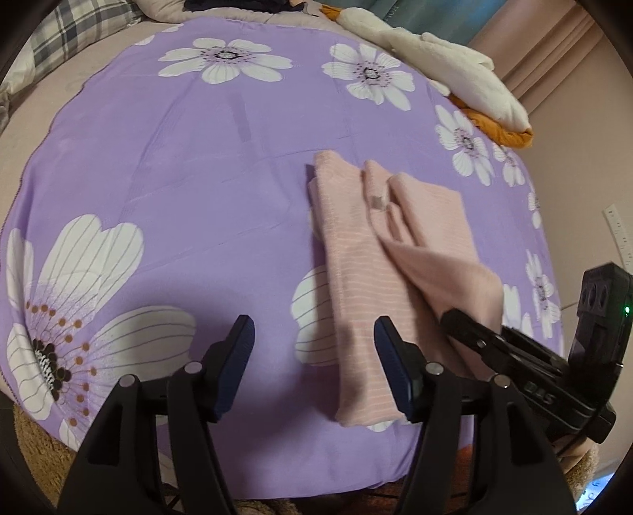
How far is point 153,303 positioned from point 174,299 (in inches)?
0.61

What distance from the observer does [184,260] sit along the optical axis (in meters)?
0.151

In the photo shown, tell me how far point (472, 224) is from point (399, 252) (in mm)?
270

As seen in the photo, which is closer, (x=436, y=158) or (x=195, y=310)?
(x=195, y=310)

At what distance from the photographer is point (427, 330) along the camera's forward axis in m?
0.179

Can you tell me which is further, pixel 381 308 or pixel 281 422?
pixel 381 308

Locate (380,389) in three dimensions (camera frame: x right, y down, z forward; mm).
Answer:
(42, 87, 142)

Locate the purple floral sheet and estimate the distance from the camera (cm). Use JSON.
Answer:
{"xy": [178, 178], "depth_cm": 17.4}

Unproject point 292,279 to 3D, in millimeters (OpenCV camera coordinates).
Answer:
(-18, 15, 179)

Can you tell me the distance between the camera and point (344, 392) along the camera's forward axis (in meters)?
0.138

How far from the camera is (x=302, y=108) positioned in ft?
0.959

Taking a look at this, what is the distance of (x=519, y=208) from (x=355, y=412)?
2.637ft

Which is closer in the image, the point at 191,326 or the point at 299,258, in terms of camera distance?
the point at 191,326

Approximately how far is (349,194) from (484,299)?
0.490 feet

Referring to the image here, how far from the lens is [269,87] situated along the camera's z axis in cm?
28.8

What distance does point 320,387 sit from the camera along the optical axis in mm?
152

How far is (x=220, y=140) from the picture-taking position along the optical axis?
0.687 feet

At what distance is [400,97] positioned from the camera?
0.436 metres
